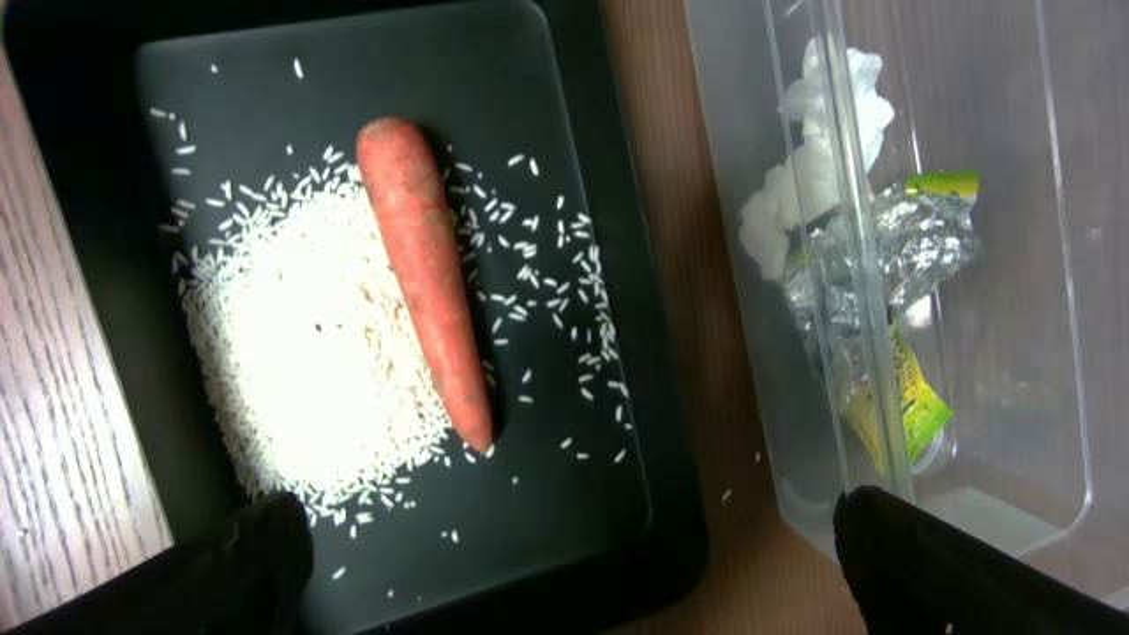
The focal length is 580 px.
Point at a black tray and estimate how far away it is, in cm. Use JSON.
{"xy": [577, 554], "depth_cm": 26.7}
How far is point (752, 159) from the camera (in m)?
0.24
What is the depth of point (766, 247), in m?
0.25
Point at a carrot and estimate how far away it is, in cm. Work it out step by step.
Location: (394, 152)
Opposite edges: (381, 119), (490, 445)
Size in the image = sqrt((490 - 381)^2 + (445 - 119)^2) = 344 px
Actual size ≈ 13.6 cm
Distance from the camera = focal length * actual size / size in the image = 580 * 13.6 / 344 = 22.9 cm
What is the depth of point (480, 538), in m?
0.26
